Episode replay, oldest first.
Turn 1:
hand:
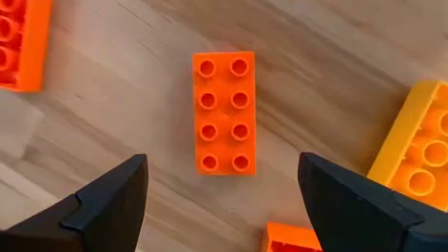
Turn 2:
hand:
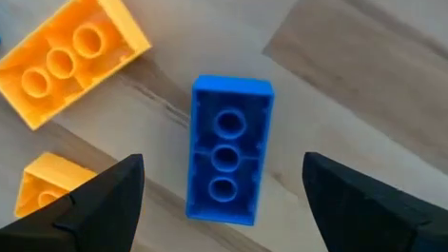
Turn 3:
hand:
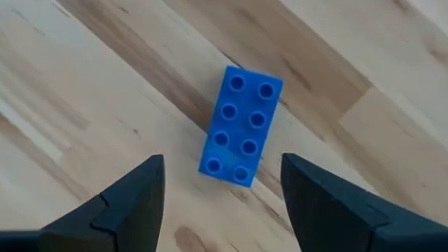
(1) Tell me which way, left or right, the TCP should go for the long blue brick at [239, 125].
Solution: Right.
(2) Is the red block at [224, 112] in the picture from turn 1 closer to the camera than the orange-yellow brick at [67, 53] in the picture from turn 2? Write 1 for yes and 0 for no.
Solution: 0
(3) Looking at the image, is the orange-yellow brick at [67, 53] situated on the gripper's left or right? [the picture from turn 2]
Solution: Left.
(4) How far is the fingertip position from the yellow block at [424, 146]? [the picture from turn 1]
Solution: ~10.9 centimeters.
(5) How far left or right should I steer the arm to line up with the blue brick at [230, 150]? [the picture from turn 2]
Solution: Right: 0.4 centimeters.
